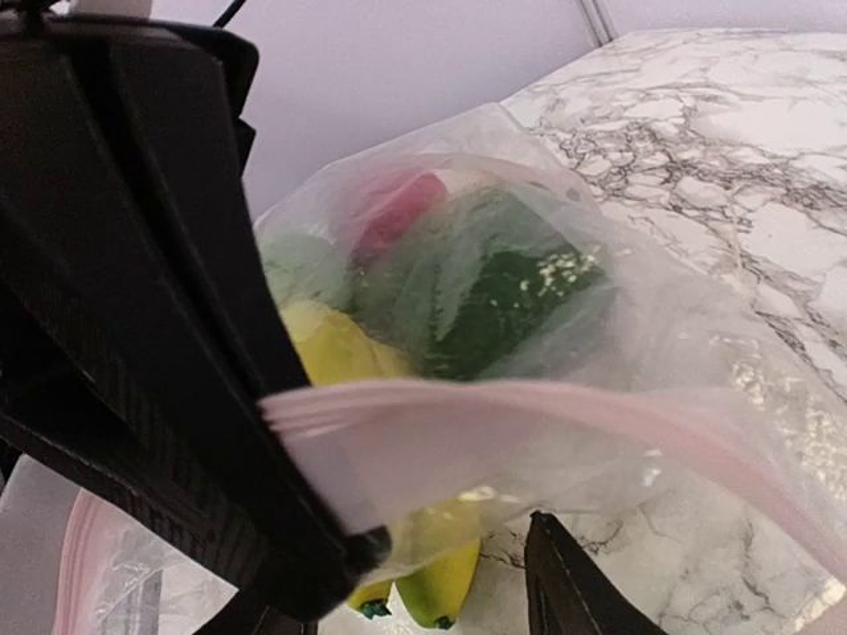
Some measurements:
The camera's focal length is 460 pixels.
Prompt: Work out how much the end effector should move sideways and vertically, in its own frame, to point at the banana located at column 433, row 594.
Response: 0.005 m right, then 0.036 m down

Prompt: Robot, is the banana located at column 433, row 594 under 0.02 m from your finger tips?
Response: No

